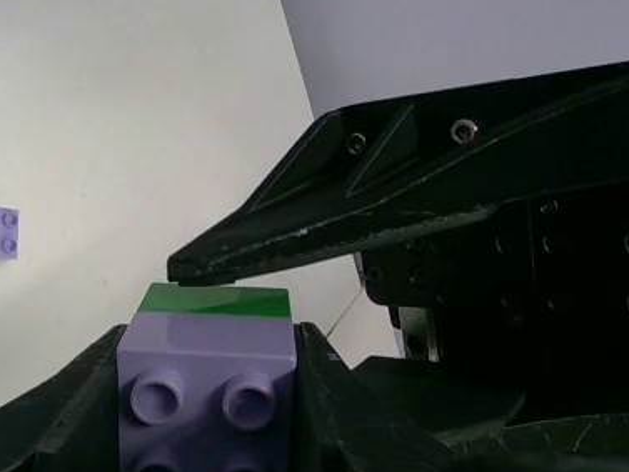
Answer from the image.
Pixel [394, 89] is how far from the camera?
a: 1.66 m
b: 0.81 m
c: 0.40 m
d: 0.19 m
b
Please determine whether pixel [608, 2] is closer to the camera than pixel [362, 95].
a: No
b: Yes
b
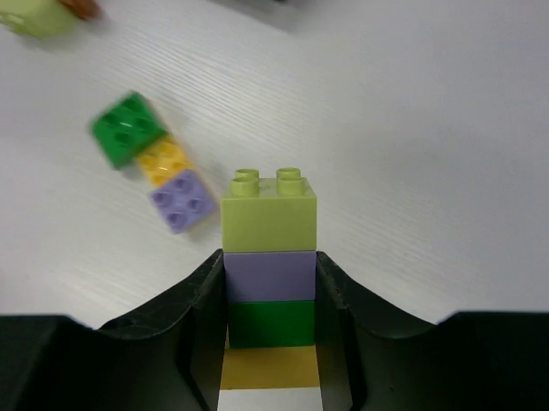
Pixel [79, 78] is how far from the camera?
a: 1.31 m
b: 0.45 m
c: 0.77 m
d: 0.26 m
d
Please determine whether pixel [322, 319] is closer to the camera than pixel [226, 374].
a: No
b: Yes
b
